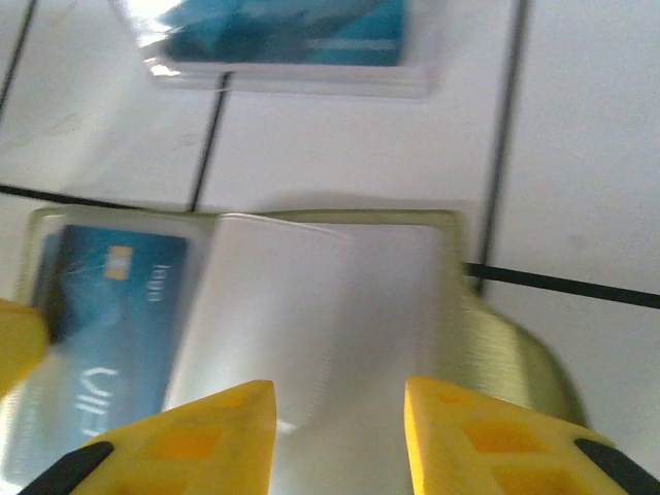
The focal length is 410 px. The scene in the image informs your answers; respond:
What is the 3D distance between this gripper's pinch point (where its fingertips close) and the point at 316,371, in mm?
23

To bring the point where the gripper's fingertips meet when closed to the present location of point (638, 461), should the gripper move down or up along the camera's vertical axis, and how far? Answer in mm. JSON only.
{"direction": "down", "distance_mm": 21}

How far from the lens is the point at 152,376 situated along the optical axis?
0.407 ft

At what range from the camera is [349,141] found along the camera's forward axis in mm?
137

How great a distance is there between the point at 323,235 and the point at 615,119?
0.095m

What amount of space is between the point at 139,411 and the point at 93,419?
17 mm

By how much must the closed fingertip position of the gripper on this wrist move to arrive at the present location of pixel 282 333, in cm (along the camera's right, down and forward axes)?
(-1.6, -1.1, 2.6)

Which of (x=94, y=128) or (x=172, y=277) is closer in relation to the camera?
(x=172, y=277)

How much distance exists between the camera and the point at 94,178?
0.155m

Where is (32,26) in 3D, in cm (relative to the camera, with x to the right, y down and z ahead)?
(-12.8, -9.7, 17.4)

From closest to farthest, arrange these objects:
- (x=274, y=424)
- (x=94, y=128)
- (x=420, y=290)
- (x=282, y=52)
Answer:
1. (x=274, y=424)
2. (x=420, y=290)
3. (x=282, y=52)
4. (x=94, y=128)

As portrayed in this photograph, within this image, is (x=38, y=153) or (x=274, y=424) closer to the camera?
(x=274, y=424)

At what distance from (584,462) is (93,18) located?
216 millimetres

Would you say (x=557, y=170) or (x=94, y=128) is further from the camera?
(x=94, y=128)

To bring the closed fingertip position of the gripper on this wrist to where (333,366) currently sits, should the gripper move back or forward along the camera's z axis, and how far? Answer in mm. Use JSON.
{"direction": "forward", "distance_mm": 22}

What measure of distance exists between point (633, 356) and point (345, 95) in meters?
0.118

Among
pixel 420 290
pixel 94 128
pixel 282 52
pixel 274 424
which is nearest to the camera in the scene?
pixel 274 424

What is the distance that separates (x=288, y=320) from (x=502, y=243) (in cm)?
6.8

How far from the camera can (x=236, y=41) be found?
136 millimetres

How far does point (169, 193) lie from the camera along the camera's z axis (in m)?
0.147

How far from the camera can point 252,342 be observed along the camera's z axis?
120 mm

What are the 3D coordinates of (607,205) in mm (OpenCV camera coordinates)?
(82, -14, 119)

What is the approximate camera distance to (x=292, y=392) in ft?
0.379

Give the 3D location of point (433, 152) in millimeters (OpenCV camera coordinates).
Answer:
(34, -32, 131)

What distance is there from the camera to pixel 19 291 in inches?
6.02

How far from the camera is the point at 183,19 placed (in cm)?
13.5
